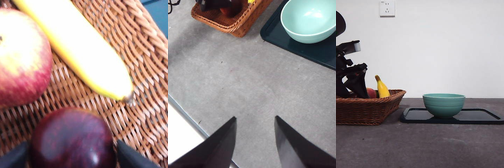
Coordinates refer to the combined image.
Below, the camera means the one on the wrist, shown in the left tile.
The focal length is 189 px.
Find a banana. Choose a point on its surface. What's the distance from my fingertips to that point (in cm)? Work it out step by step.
Where the fingertips would meet: at (74, 145), depth ≈ 12.3 cm
Banana: at (78, 46), depth ≈ 15.4 cm
Forward = object depth - fingertip depth = 15.4 - 12.3 = 3.1 cm
Right of the fingertips ≈ 0.3 cm
Down from the fingertips ≈ -7.4 cm
Straight-line distance = √(forward² + right² + down²) = √(3.1² + 0.3² + (-7.4)²) = 8.0 cm
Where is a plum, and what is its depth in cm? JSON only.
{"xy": [71, 152], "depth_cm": 10.3}
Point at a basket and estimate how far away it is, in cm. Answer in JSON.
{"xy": [153, 83], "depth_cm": 15.7}
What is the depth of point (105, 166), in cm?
10.6
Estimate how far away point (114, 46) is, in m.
0.177
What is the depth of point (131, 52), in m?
0.167
